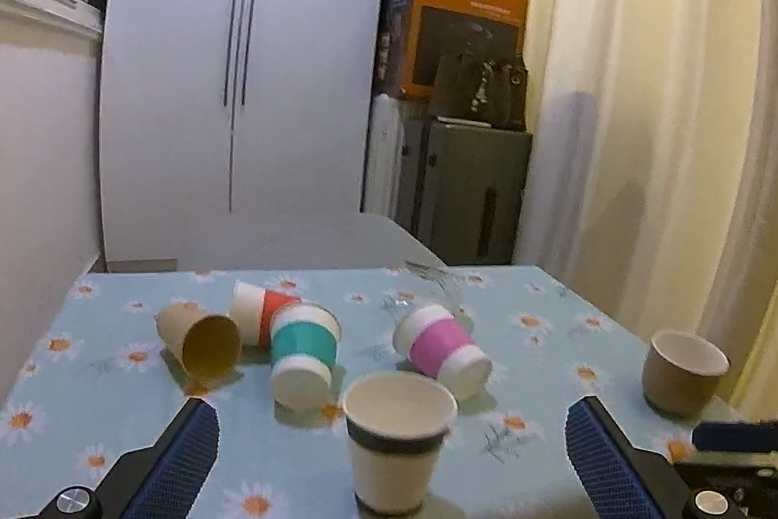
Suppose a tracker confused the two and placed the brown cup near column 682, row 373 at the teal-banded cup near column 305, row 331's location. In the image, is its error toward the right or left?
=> left
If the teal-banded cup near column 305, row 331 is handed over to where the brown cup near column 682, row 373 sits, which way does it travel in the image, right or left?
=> right
